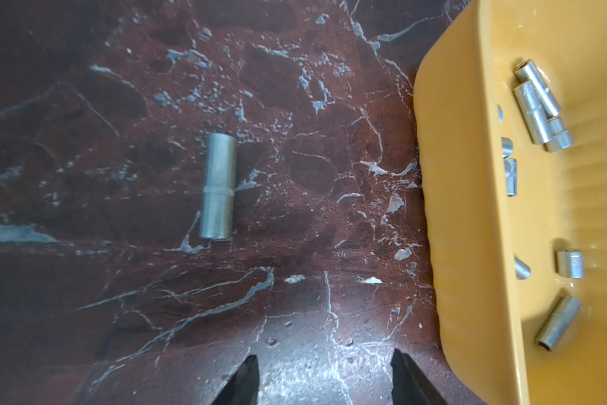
Hooking the slim socket @ (x=527, y=72) and towing it rightward across the picture would take it which way, toward the centre or away from the centre? Away from the centre.
Would a sideways shift to the camera's left take the gripper away from or toward the thin socket @ (x=562, y=317)? Away from.
